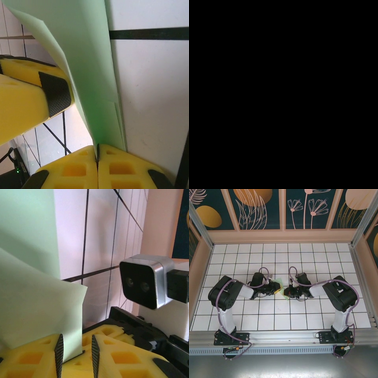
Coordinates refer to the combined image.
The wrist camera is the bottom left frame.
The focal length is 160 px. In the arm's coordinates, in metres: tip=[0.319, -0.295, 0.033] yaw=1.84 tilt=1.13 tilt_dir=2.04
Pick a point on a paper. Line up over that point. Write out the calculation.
Paper: at (20, 299)
Going straight down, the gripper lands at: (60, 336)
Error right in the image: about -0.022 m
Error up in the image: about 0.032 m
Image right, in the arm's axes = (cos(yaw), sin(yaw)) = (cos(1.84), sin(1.84)) = (-0.266, 0.964)
Image up, in the arm's axes = (-sin(yaw), cos(yaw)) = (-0.964, -0.266)
Move = error right * image right + error up * image up = -0.022 * (-0.266, 0.964) + 0.032 * (-0.964, -0.266) = (-0.025, -0.030) m
Goal = tip + move = (0.319, -0.295) + (-0.025, -0.030) = (0.294, -0.325) m
Distance to move = sqrt((-0.025)^2 + (-0.030)^2) = 0.039 m
Already lined up (within 0.02 m)? 0.039 >= 0.02, so no
